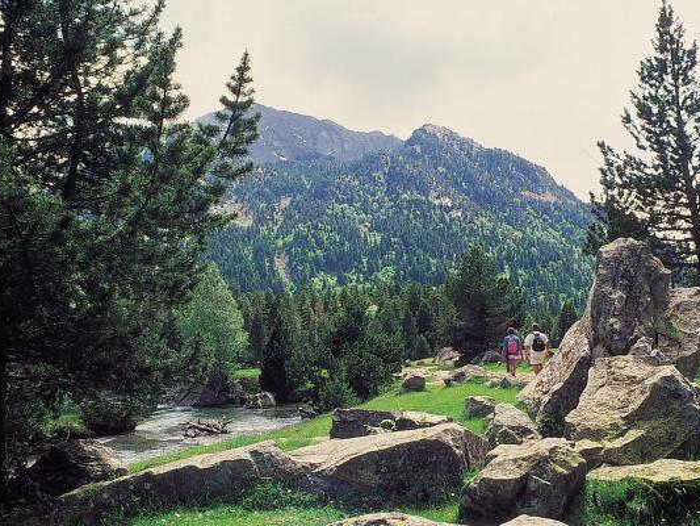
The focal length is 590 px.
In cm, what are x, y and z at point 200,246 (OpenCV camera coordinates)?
(-482, -53, 1926)

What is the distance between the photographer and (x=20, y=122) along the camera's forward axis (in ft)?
53.4

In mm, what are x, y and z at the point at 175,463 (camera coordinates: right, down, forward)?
(-4324, 4963, 14832)

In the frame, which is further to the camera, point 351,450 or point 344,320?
point 344,320

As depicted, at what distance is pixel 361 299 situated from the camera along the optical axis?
4355 cm

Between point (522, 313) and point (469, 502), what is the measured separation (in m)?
54.6

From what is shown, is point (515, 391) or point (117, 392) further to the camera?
point (515, 391)

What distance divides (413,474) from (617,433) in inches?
186

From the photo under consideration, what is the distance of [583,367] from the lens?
19.3m

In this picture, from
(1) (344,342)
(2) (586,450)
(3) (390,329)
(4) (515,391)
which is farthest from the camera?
(3) (390,329)

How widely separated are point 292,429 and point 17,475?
13.2 meters

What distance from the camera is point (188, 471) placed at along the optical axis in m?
14.1

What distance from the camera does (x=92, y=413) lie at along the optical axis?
63.3 ft

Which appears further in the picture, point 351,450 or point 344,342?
point 344,342

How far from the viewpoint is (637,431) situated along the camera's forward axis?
42.4 ft

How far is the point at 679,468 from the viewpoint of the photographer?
35.7ft

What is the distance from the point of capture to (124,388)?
1675 centimetres

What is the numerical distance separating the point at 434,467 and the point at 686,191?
3414cm

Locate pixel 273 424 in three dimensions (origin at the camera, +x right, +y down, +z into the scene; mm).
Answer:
(-5978, 12646, 46871)

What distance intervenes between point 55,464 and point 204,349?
6006mm

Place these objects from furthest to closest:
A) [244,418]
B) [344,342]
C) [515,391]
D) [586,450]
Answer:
1. [244,418]
2. [344,342]
3. [515,391]
4. [586,450]

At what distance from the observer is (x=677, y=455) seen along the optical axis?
12.5 meters

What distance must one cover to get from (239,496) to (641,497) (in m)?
8.34
